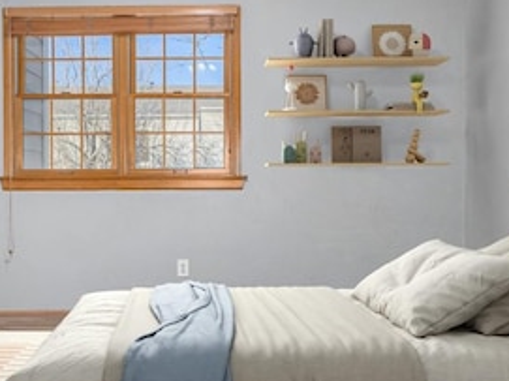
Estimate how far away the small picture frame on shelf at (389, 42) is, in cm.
453.9
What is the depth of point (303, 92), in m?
4.586
